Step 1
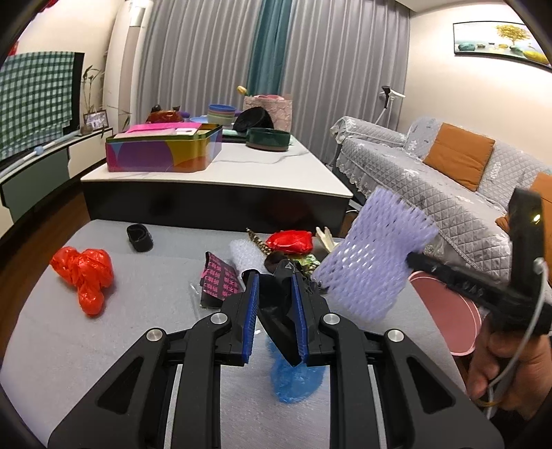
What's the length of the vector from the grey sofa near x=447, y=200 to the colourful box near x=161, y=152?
Around 920 mm.
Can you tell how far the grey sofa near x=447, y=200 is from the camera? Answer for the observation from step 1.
That's 615 mm.
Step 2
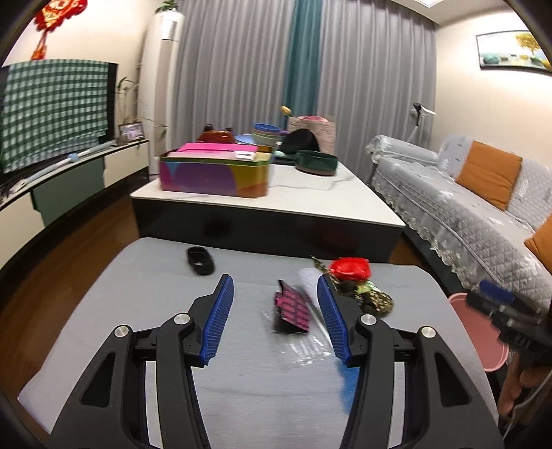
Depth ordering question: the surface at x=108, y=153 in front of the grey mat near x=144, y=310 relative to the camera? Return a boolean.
false
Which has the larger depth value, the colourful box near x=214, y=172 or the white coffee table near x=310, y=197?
My answer is the white coffee table.
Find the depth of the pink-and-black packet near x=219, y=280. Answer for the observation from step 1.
It's roughly 264 mm from the lens.
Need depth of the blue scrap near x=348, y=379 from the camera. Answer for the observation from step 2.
Around 205 mm.
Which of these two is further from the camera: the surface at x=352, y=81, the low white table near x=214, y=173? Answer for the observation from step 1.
Farther: the surface at x=352, y=81
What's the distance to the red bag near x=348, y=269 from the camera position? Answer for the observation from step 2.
Roughly 357 mm from the viewpoint.
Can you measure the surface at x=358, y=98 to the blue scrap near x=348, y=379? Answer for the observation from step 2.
Around 2340 mm.
